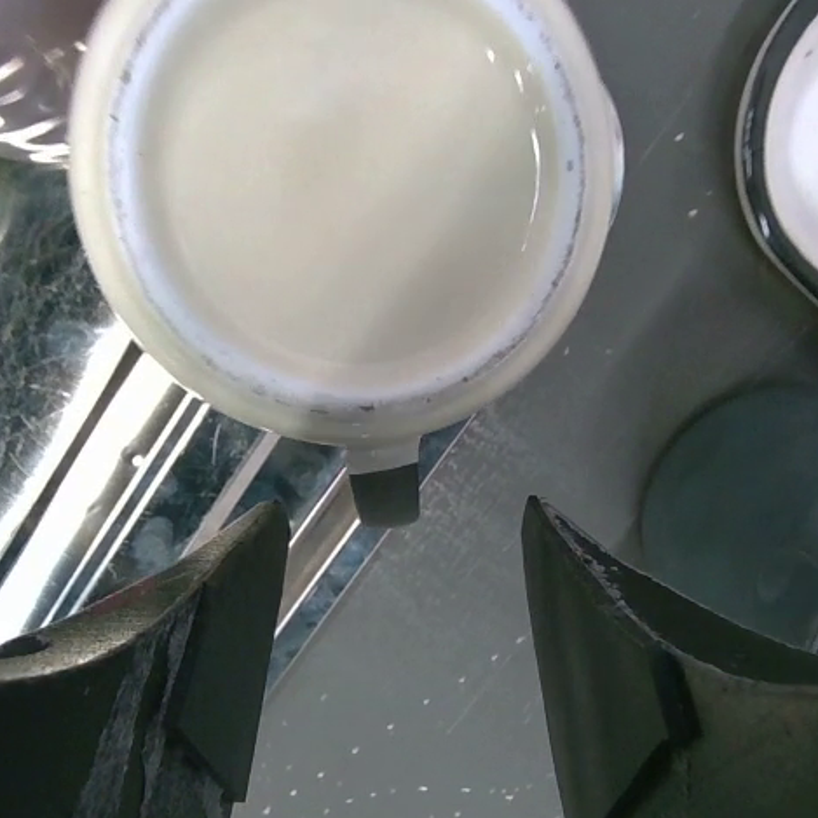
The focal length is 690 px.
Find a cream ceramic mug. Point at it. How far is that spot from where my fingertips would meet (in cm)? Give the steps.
Where the fingertips would meet: pixel (404, 517), depth ≈ 14.9 cm
Cream ceramic mug: pixel (344, 201), depth ≈ 10.1 cm
Ahead = object depth − fingertip depth = 10.1 − 14.9 = -4.8 cm
Right of the fingertips ≈ -0.8 cm
Down from the fingertips ≈ -5.3 cm
Total distance = √(ahead² + right² + down²) = √((-4.8)² + (-0.8)² + (-5.3)²) = 7.2 cm
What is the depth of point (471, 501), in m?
0.213
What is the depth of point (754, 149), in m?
0.177
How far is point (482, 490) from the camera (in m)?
0.212
